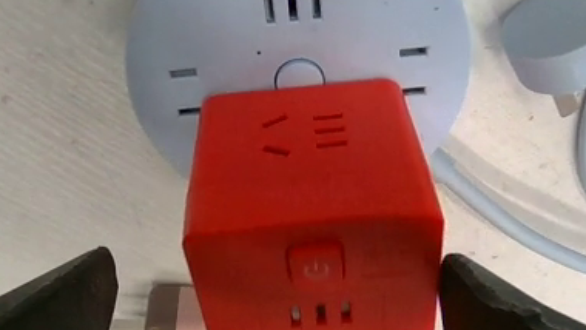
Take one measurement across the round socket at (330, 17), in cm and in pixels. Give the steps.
Actual size ≈ 9.2 cm
Edges: (128, 30), (465, 9)
Size in pixels = √((465 - 128)² + (30 - 9)²) = 338 px
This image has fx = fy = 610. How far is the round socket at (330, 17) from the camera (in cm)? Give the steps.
Distance = focal length · actual size / size in pixels = 610 · 9.2 / 338 = 16.6 cm
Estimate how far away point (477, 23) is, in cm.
19.7
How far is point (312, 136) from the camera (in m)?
0.155
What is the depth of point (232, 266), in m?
0.138
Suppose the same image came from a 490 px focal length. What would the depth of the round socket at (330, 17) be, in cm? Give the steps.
Distance = focal length · actual size / size in pixels = 490 · 9.2 / 338 = 13.3 cm
